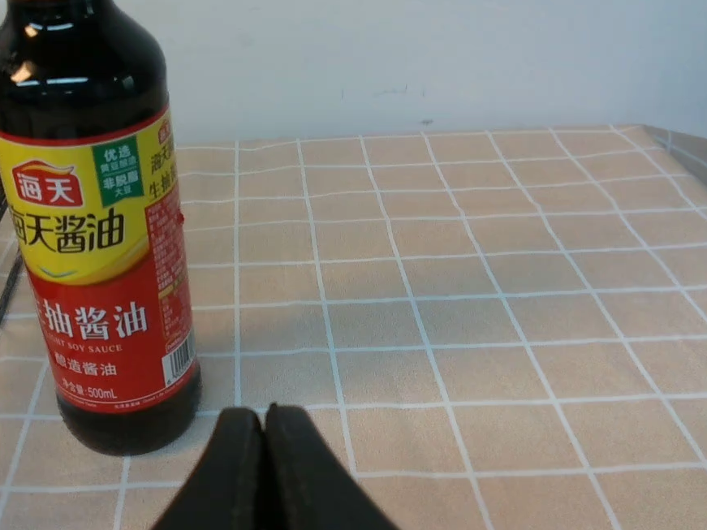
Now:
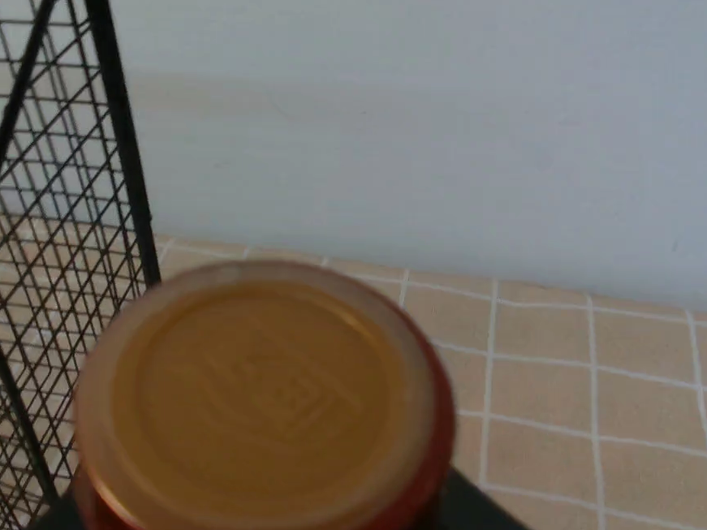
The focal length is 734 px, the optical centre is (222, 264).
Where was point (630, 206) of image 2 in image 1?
[307, 59]
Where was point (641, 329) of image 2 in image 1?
[335, 147]
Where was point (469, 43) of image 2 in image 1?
out of view
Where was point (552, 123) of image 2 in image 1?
[240, 0]
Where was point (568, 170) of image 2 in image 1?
[260, 37]
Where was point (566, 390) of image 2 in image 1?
[288, 184]
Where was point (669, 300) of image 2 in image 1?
[353, 133]
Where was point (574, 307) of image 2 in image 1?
[289, 144]
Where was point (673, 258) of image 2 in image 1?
[345, 97]
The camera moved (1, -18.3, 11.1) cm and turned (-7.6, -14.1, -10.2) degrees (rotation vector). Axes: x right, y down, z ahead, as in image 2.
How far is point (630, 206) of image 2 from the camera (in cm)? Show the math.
Same point in image 1: (307, 59)
Lens distortion: small
Corrected for the turn = (307, 59) rotated by (7.6, 14.1, 10.2) degrees = (558, -31)
Disparity in y = -31 - 206 = -237 px
Pixels from centre = -31 - 264 = -295 px
Depth = (focal length * move down - pixels from centre * move ahead) / disparity = (734 * (-18.3) - (-295) * 11.1) / (-237) = (-13432.2 - (-3274.5)) / (-237) = -10157.7 / (-237) = 42.9 cm
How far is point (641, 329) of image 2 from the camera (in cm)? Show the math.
Same point in image 1: (335, 147)
Lens distortion: small
Corrected for the turn = (335, 147) rotated by (7.6, 14.1, 10.2) degrees = (568, 73)
Disparity in y = 73 - 329 = -256 px
Pixels from centre = 73 - 264 = -191 px
Depth = (focal length * move down - pixels from centre * move ahead) / disparity = (734 * (-18.3) - (-191) * 11.1) / (-256) = (-13432.2 - (-2120.1)) / (-256) = -11312.1 / (-256) = 44.2 cm
